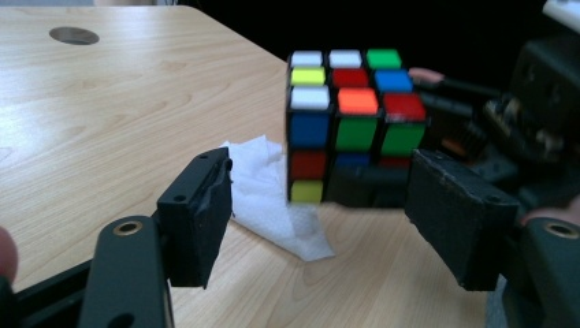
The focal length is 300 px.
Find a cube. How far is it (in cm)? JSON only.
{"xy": [349, 123], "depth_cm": 11.4}
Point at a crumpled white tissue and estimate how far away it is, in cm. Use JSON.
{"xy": [274, 198], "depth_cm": 26.0}
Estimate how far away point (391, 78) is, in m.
0.130
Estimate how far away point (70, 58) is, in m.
0.321
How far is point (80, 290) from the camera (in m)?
0.062
